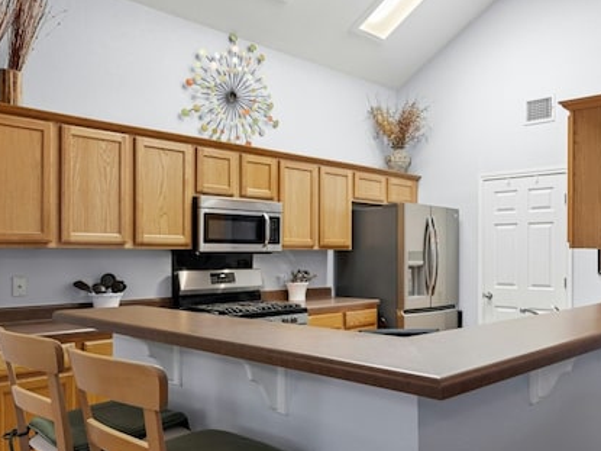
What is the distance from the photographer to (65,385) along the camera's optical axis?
3229mm

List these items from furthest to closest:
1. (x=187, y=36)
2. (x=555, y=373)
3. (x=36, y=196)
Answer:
1. (x=187, y=36)
2. (x=36, y=196)
3. (x=555, y=373)

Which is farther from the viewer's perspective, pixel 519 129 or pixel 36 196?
pixel 519 129

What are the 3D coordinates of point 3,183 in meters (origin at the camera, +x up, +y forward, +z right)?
(0.21, 3.26, -1.53)

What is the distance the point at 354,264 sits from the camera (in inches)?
208

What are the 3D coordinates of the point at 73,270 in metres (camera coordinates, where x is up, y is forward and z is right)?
(-0.28, 3.82, -1.39)

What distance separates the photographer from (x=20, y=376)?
10.1 feet

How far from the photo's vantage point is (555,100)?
16.3ft

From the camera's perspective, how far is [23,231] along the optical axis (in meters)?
3.33

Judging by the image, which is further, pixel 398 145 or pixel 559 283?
pixel 398 145

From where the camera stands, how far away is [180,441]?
161cm

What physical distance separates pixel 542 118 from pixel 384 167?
1.59m

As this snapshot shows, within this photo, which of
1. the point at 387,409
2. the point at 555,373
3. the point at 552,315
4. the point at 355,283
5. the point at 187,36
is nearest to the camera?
the point at 387,409

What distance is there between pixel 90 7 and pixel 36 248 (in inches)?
62.7

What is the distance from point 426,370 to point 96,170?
296cm

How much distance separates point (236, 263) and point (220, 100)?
4.08 feet

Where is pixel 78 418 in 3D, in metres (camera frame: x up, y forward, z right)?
(-0.61, 1.93, -0.70)

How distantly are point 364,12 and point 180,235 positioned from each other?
249 cm

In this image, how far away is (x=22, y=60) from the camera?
351cm

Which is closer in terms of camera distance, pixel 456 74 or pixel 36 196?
pixel 36 196

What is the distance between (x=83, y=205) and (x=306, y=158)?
1.83 metres

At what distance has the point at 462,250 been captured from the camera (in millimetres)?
5545

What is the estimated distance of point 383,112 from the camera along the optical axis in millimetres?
5819
